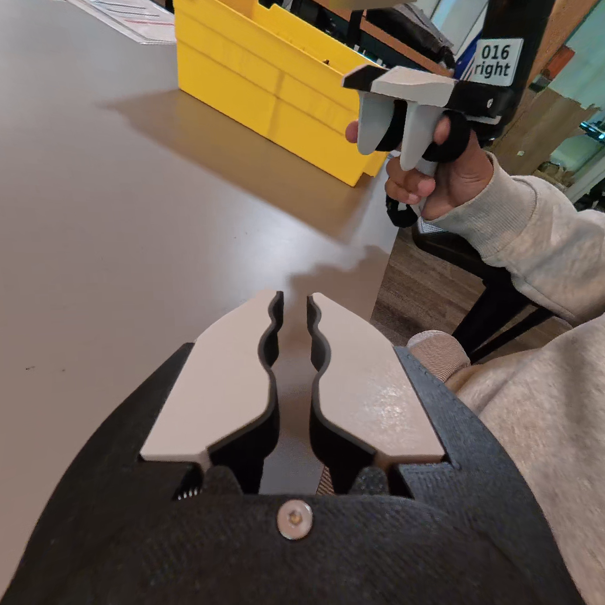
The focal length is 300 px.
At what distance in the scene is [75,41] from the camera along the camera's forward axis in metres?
0.380

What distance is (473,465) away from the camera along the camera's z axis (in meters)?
0.060

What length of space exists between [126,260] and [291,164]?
10.14 inches

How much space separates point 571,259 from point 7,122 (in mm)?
526

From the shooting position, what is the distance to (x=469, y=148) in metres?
0.255

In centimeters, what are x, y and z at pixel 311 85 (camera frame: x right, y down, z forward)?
(1.0, -24.2, 34.6)

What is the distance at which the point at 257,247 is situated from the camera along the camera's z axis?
25.9 cm

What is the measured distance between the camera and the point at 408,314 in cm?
150.1

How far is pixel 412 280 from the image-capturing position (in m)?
1.730

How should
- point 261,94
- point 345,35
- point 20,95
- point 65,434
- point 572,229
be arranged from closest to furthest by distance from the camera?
point 65,434, point 20,95, point 572,229, point 261,94, point 345,35

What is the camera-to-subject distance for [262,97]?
373mm

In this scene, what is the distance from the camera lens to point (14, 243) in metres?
0.177

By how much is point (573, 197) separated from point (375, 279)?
4.036 metres

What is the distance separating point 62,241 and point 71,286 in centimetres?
3.9

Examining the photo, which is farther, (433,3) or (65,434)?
(433,3)

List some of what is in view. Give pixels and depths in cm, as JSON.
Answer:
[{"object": "yellow bin", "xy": [264, 78], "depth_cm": 35.9}]

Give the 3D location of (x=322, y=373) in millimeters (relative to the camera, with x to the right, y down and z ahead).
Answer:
(6, 21, 85)

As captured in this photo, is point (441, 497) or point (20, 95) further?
point (20, 95)
